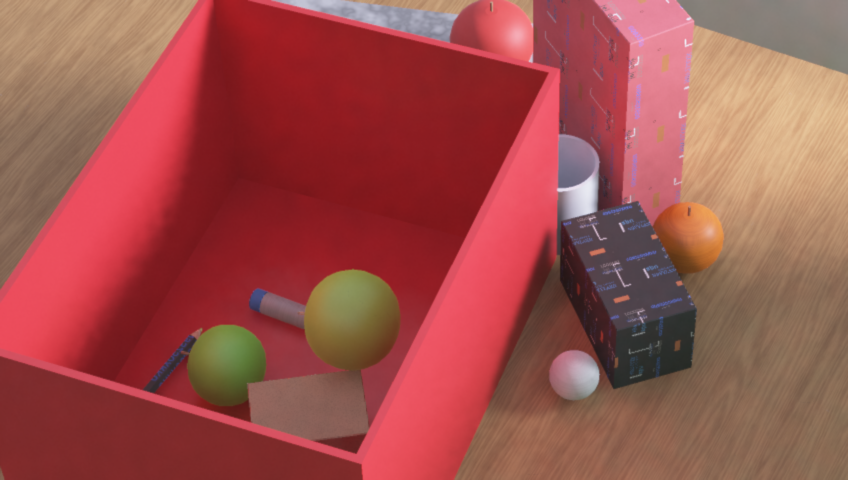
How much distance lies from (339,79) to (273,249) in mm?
173

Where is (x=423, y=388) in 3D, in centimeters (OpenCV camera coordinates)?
(0.0, 10.5, 150.0)

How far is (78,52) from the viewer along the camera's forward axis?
2005 mm

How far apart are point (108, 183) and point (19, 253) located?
24.2 cm

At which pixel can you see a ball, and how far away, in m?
(574, 375), 1.679 m

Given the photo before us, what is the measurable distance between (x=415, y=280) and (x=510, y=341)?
0.12 m

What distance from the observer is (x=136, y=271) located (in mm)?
1719

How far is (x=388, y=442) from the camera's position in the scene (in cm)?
144.9

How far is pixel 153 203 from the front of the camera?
1.72 meters

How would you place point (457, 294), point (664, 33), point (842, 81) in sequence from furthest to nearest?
point (842, 81) → point (664, 33) → point (457, 294)

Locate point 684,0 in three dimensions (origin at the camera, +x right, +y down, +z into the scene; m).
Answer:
(0.271, -0.249, 2.219)

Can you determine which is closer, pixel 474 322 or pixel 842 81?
pixel 474 322

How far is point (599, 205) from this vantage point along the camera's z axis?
1.84 metres

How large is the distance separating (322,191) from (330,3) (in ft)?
0.86

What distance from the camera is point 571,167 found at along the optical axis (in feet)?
5.97

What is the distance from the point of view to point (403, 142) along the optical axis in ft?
5.79

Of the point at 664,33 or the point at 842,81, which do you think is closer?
the point at 664,33

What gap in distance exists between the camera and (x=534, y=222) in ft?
5.57
